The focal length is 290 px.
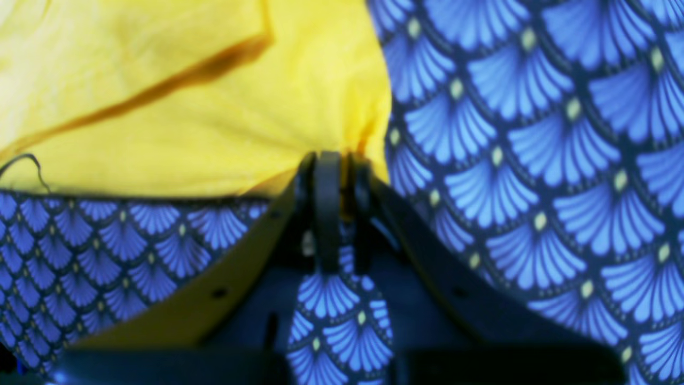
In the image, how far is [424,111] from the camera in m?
0.11

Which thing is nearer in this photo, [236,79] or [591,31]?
[591,31]

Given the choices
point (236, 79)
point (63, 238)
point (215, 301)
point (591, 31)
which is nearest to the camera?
point (215, 301)

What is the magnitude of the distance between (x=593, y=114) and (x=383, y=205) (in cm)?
7.7

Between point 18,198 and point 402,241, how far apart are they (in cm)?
23.8

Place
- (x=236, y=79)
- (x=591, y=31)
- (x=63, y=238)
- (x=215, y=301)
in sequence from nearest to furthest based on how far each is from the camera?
(x=215, y=301), (x=591, y=31), (x=236, y=79), (x=63, y=238)

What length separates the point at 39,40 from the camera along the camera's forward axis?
14.6 centimetres

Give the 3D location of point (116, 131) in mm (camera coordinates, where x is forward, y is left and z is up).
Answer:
(137, 107, 29)

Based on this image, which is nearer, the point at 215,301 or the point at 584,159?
the point at 215,301

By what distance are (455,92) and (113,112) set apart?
150 millimetres

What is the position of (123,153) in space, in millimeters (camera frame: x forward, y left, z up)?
(138, 104, 19)

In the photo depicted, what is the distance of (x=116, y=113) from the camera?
0.441ft

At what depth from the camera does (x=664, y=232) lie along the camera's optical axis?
9.5 centimetres

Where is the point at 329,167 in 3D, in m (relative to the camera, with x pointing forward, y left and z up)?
(0.096, 0.004, 0.009)

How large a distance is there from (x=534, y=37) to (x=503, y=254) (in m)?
0.08

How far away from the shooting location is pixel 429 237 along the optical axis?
0.08 m

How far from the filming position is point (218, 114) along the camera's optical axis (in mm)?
124

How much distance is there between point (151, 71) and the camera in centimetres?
12.6

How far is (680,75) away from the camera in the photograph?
88 millimetres

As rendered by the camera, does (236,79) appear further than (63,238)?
No

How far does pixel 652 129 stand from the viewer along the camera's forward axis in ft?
0.30

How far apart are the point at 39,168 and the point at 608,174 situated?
269mm

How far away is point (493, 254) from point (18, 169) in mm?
255
